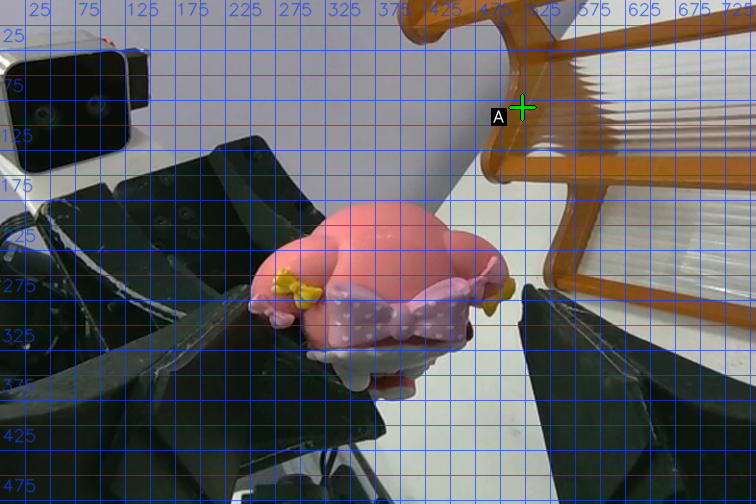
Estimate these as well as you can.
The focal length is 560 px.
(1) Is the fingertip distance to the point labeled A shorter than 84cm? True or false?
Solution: true
